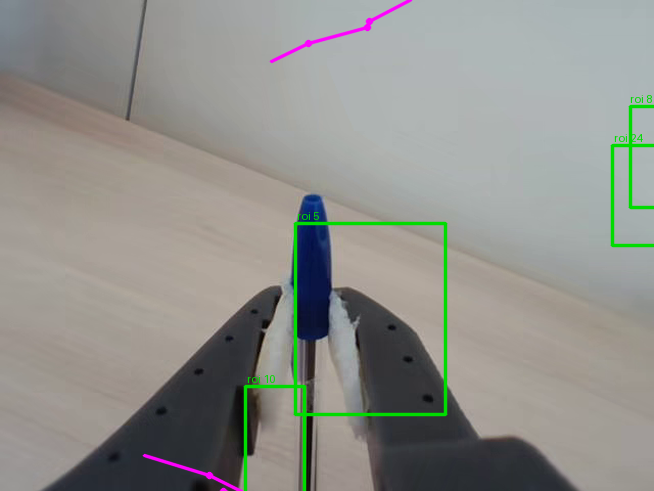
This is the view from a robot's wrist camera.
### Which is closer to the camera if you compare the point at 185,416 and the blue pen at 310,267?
point at 185,416

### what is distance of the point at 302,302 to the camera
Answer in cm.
11.1

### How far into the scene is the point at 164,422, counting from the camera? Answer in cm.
6.2

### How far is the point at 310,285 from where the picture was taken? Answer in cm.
10.9

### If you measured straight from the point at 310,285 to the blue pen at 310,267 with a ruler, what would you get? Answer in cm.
0.6

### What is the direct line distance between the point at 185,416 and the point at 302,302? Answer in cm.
5.5

